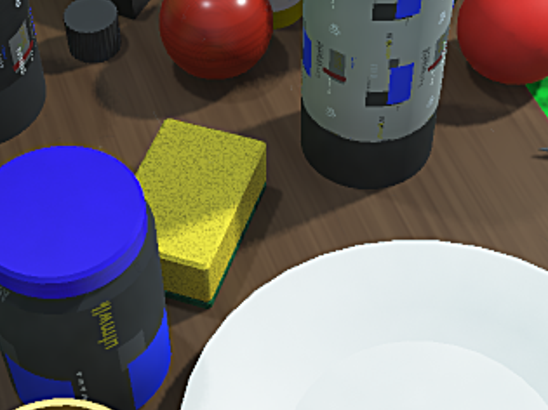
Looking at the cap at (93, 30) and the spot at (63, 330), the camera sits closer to the spot at (63, 330).
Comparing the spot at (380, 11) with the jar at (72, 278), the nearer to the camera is the jar at (72, 278).
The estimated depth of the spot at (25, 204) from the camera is 54.5 cm.
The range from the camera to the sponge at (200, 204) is 65.6 cm.
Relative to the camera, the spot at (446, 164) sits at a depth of 72.3 cm.
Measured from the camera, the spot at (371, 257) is 65.5 cm away.
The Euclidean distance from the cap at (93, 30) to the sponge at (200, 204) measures 16.5 cm.
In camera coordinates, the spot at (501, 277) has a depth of 64.9 cm.
